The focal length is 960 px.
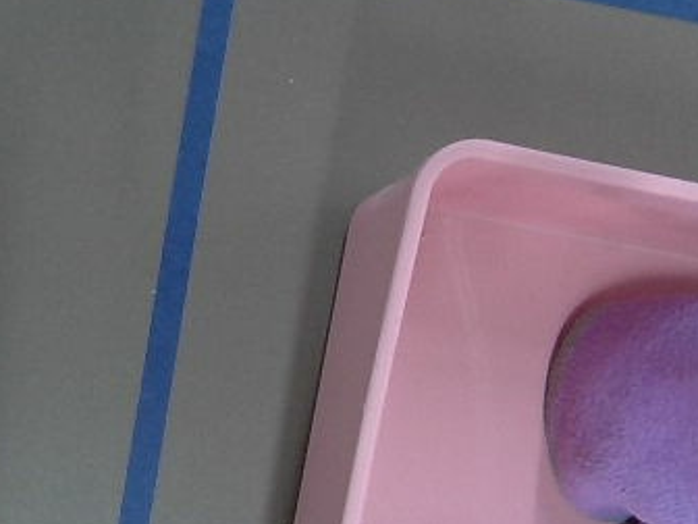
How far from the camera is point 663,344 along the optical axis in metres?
0.325

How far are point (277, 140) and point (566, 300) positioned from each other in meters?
0.114

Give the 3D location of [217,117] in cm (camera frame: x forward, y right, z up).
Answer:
(31.3, -4.3, 4.7)

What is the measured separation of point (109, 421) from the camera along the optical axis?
0.310 m

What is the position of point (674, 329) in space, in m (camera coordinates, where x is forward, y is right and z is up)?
(0.329, 0.106, -0.022)

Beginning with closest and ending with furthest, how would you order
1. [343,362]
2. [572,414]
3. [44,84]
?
[343,362]
[44,84]
[572,414]

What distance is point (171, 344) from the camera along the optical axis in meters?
0.313

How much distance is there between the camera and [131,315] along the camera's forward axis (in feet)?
1.018

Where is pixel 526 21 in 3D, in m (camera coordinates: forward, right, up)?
(0.334, 0.060, 0.081)

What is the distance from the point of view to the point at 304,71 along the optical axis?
0.318 metres

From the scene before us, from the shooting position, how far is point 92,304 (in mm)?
307

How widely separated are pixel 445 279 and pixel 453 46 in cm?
7.8

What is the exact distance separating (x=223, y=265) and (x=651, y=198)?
135 mm

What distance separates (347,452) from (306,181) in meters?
0.110

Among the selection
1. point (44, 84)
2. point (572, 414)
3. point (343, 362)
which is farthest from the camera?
point (572, 414)

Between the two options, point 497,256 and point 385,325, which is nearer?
point 385,325

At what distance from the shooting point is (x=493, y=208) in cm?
32.4

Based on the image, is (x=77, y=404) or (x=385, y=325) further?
(x=77, y=404)

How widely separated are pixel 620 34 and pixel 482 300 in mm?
103

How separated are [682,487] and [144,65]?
0.698 feet

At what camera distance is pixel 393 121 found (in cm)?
32.6

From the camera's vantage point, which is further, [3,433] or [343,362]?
[3,433]

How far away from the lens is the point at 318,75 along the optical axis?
319mm
